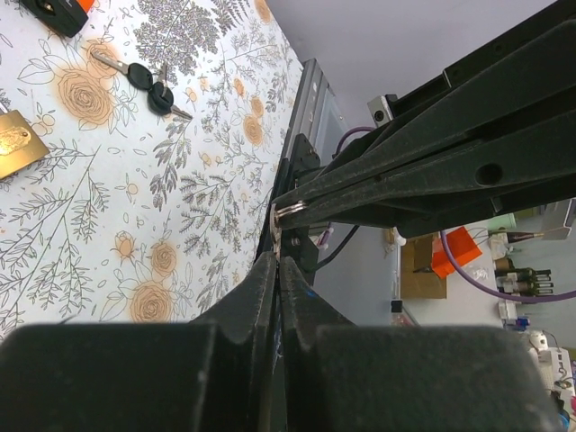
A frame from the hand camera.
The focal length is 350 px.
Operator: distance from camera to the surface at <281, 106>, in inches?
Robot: Approx. 20.9 in
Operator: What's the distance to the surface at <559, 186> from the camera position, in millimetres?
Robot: Approx. 153 mm
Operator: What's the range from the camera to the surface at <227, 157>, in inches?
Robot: Approx. 15.8 in
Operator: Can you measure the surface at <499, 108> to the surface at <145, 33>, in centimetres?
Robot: Approx. 31.7 cm
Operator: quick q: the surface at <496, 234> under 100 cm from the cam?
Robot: No
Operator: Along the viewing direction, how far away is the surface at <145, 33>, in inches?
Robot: Approx. 12.9 in
